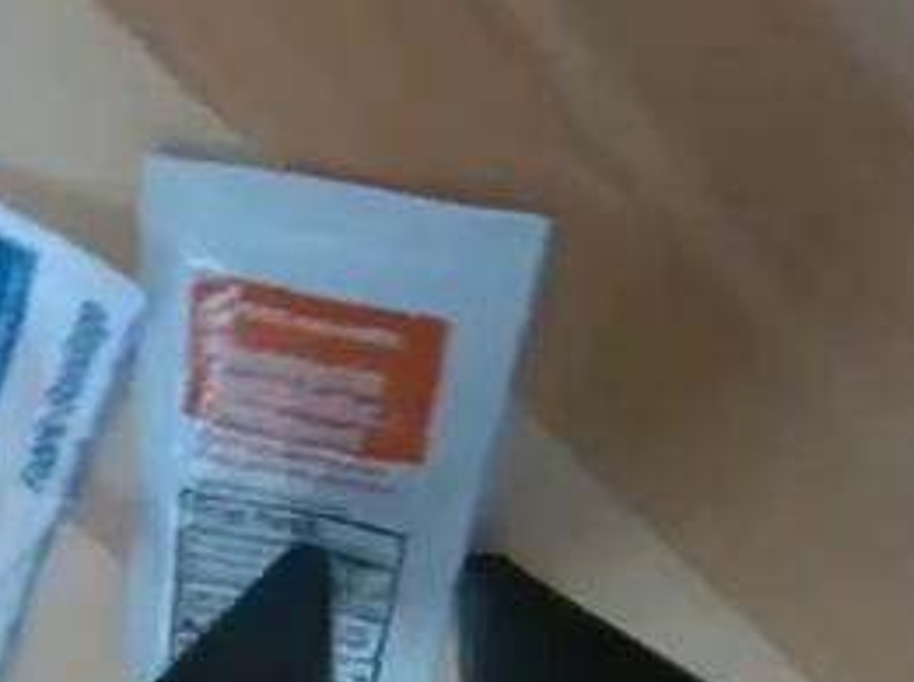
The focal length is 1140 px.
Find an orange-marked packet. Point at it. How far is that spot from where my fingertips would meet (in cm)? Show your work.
Where the fingertips would meet: at (404, 593), depth: about 10.9 cm
Orange-marked packet: at (309, 449), depth: about 10.8 cm
Ahead = object depth - fingertip depth = 10.8 - 10.9 = -0.1 cm
Right of the fingertips: about -0.9 cm
Down from the fingertips: about -1.4 cm
Total distance = sqrt(ahead^2 + right^2 + down^2) = sqrt((-0.1)^2 + (-0.9)^2 + (-1.4)^2) = 1.7 cm
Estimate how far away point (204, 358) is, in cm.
10.6
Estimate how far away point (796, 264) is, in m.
0.09
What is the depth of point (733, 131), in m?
0.09
